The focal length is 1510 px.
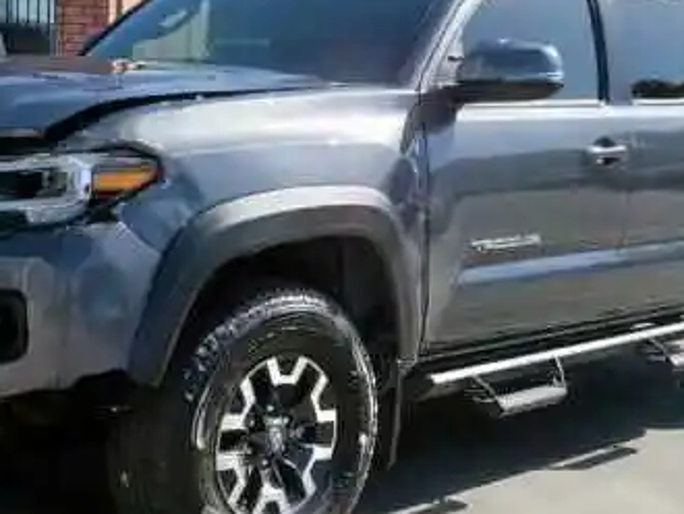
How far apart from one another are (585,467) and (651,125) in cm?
141

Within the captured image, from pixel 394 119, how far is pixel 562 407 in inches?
110

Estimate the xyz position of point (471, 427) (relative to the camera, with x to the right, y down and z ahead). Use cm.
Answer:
(58, 76, 673)

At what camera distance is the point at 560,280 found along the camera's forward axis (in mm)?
5565

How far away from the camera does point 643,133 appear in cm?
596

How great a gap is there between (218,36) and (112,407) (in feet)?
6.23

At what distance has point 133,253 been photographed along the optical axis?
4.03 m

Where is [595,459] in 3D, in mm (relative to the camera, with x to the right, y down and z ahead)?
(1057, 842, 6308)

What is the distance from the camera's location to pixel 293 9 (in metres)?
5.55

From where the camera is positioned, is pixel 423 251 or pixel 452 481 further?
pixel 452 481

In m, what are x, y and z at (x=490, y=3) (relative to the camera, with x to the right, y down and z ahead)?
(0.54, -0.92, 5.47)

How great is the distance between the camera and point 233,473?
448cm

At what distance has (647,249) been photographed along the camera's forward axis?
19.8 feet

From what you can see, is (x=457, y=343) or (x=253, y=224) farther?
(x=457, y=343)

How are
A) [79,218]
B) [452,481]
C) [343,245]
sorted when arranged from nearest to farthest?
1. [79,218]
2. [343,245]
3. [452,481]

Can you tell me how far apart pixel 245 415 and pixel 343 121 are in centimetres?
96

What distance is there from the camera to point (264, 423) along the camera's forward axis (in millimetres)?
4574

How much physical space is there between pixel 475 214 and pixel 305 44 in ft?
2.86

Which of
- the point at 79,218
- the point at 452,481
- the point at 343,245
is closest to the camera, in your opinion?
the point at 79,218

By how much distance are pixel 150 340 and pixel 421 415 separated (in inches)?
119

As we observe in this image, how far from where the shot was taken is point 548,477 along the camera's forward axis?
19.6 ft

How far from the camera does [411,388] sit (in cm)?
515

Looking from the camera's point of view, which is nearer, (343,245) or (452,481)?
(343,245)
